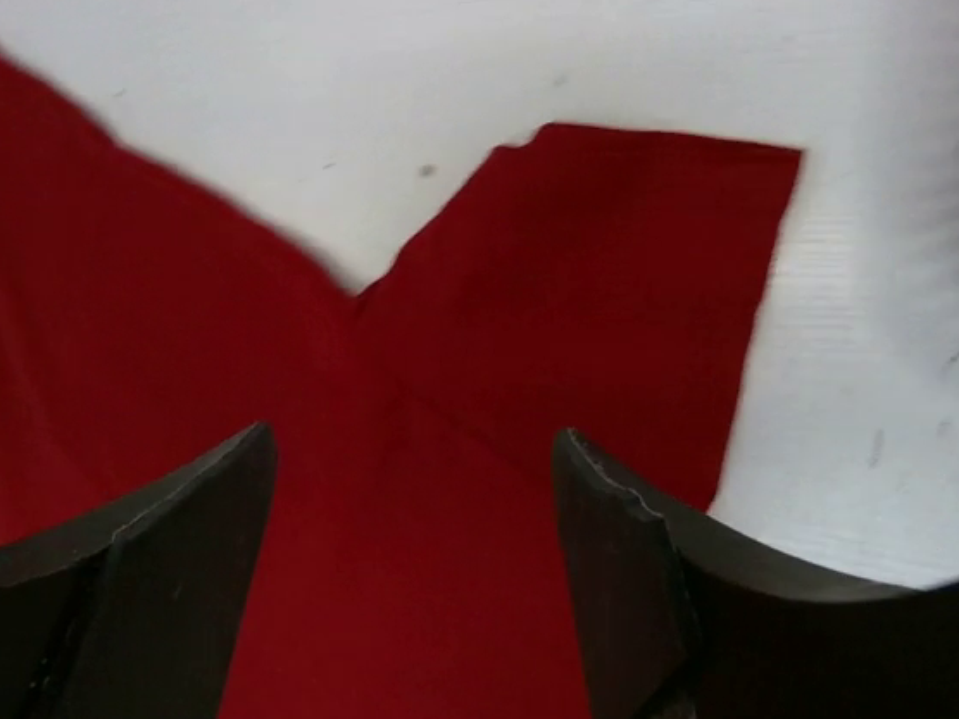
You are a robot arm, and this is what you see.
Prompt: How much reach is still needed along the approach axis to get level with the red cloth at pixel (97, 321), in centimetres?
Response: 19.8 cm.

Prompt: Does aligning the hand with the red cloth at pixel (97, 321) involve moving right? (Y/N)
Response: N.

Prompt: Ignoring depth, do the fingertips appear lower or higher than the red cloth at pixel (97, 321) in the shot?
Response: Lower.

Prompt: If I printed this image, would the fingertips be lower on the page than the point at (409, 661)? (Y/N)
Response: N.

